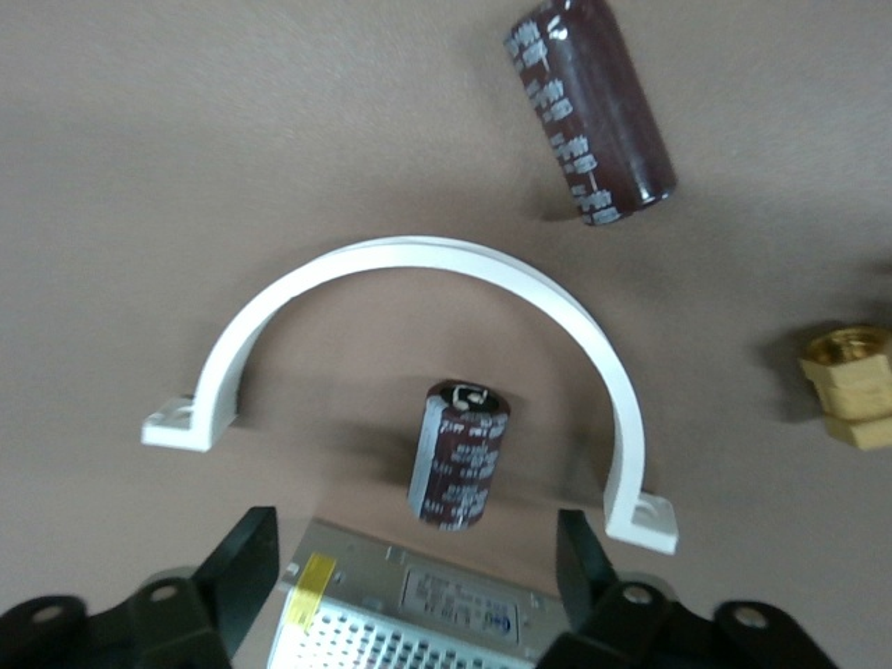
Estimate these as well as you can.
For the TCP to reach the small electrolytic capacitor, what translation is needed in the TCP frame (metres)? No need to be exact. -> Right by 0.01 meters; up by 0.02 meters; forward by 0.02 meters
